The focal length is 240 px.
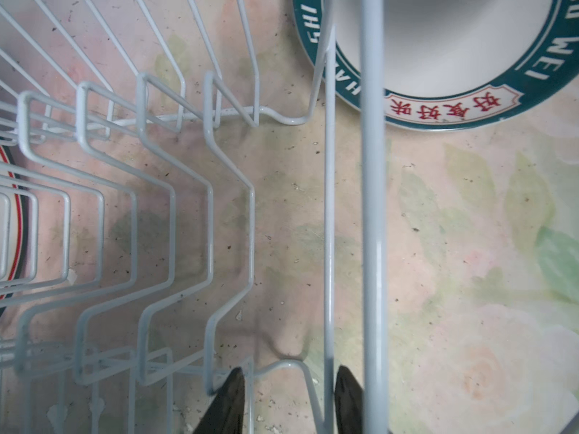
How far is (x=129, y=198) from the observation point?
18.5 centimetres

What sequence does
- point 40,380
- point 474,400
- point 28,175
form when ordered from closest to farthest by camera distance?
point 474,400
point 28,175
point 40,380

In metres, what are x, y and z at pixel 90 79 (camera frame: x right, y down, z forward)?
(-0.158, -0.101, 0.201)

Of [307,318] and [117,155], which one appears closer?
[307,318]

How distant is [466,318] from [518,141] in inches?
4.11

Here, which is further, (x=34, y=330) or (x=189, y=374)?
(x=34, y=330)

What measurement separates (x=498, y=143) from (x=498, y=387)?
136 millimetres

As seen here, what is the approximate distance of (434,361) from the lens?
14.3 centimetres

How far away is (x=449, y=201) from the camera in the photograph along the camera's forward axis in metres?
0.15

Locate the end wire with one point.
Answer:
(328,225)

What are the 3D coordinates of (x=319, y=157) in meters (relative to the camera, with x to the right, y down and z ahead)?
(0.020, -0.036, 0.168)

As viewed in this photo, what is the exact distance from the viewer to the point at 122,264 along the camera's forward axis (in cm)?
17.9

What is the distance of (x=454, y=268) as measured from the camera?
0.15 metres

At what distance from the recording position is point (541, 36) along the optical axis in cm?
14.7

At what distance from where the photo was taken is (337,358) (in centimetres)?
15.1

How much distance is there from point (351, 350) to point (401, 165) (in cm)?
11.5

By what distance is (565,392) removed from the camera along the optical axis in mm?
133

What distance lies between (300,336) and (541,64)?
0.20 metres
